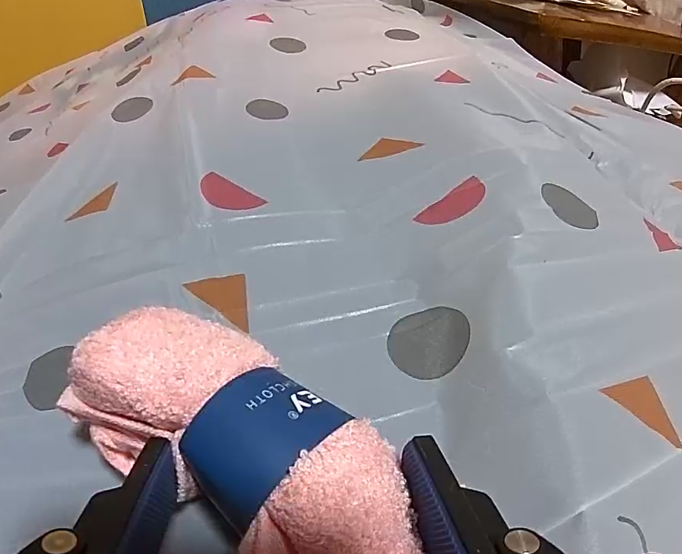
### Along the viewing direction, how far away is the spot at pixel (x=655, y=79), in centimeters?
72.6 cm

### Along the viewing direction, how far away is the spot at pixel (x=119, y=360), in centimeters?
11.6 cm

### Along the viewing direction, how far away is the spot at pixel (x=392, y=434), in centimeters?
13.7 cm

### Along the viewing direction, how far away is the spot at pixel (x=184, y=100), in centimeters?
31.1 cm

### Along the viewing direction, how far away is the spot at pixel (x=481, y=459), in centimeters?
12.8 cm

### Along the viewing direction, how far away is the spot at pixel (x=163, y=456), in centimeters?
10.1 cm

